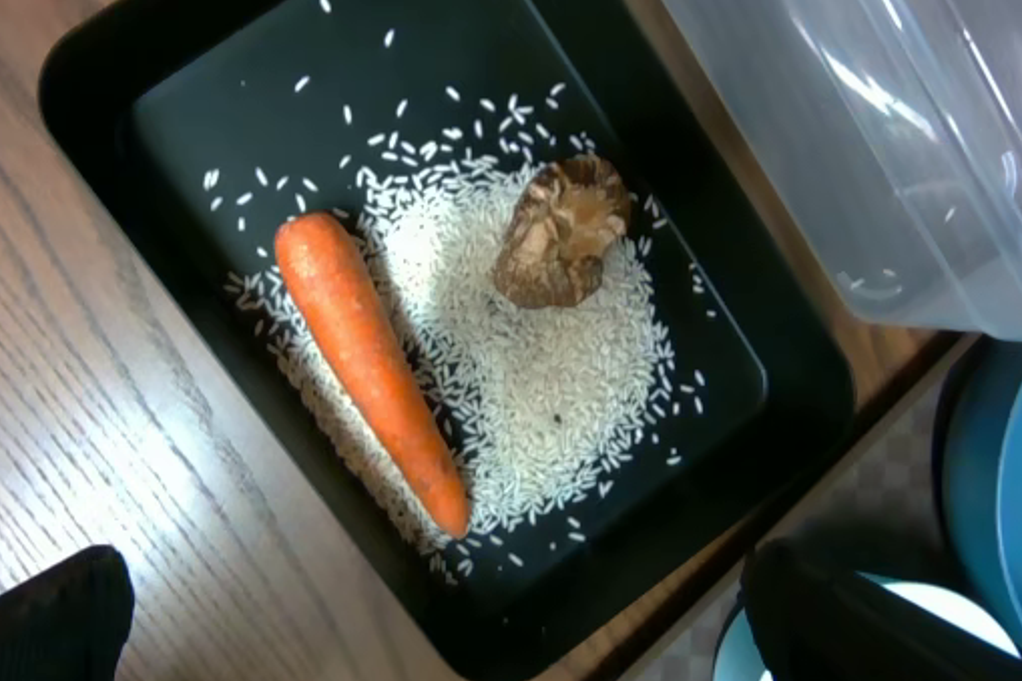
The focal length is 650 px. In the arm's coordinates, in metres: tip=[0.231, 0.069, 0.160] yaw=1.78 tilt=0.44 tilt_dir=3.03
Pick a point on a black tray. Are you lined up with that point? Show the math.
Black tray: pixel (165, 91)
Where the gripper would land: (380, 422)
Error right in the image ≈ -0.080 m
Error up in the image ≈ 0.124 m
Image right, in the arm's axes = (cos(yaw), sin(yaw)) = (cos(1.78), sin(1.78)) = (-0.208, 0.978)
Image up, in the arm's axes = (-sin(yaw), cos(yaw)) = (-0.978, -0.208)
Move = error right × image right + error up × image up = -0.080 × (-0.208, 0.978) + 0.124 × (-0.978, -0.208) = (-0.105, -0.104) m
Target = tip + move = (0.231, 0.069) + (-0.105, -0.104) = (0.126, -0.035) m
Distance to move = √((-0.105)² + (-0.104)²) = 0.148 m
Lined up (within 0.02 m)? 0.148 ≥ 0.02, so no
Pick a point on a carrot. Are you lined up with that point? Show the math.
Carrot: pixel (322, 264)
Where the gripper would land: (380, 422)
Error right in the image ≈ -0.021 m
Error up in the image ≈ 0.058 m
Image right, in the arm's axes = (cos(yaw), sin(yaw)) = (cos(1.78), sin(1.78)) = (-0.208, 0.978)
Image up, in the arm's axes = (-sin(yaw), cos(yaw)) = (-0.978, -0.208)
Move = error right × image right + error up × image up = -0.021 × (-0.208, 0.978) + 0.058 × (-0.978, -0.208) = (-0.052, -0.033) m
Target = tip + move = (0.231, 0.069) + (-0.052, -0.033) = (0.179, 0.036) m
Distance to move = √((-0.052)² + (-0.033)²) = 0.062 m
Lined up (within 0.02 m)? 0.062 ≥ 0.02, so no
